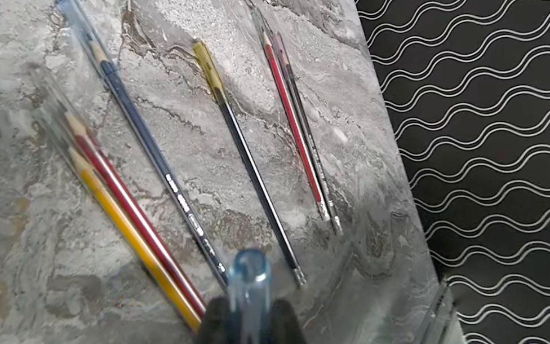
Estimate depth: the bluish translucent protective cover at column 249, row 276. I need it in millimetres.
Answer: It's about 93 mm away.
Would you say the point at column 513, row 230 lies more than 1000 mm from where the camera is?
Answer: no
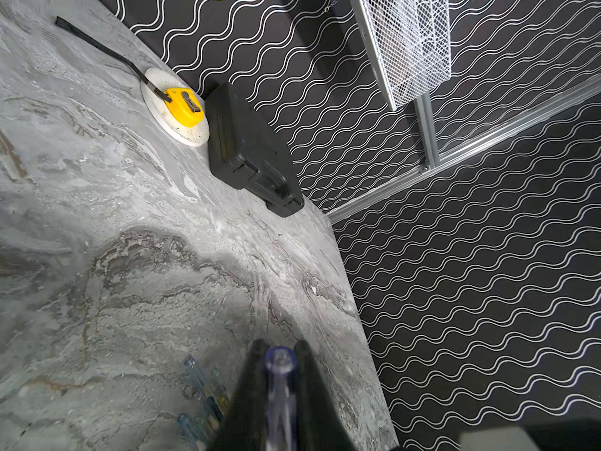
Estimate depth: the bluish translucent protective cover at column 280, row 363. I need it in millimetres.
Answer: It's about 88 mm away.
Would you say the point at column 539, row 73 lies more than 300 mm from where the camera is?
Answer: yes
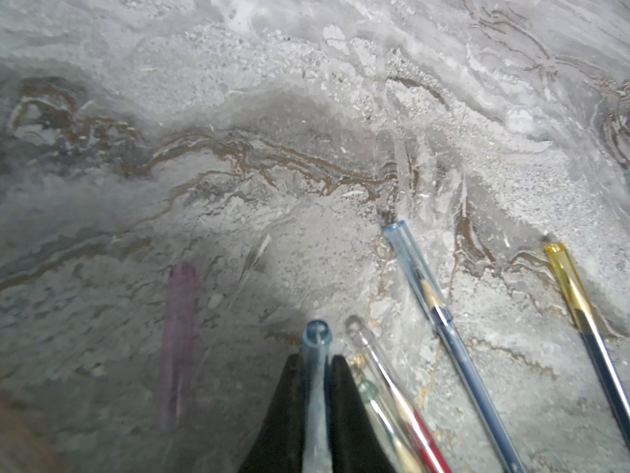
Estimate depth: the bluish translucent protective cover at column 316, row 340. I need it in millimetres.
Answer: It's about 106 mm away.
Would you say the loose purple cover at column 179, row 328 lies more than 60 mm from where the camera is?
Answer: yes
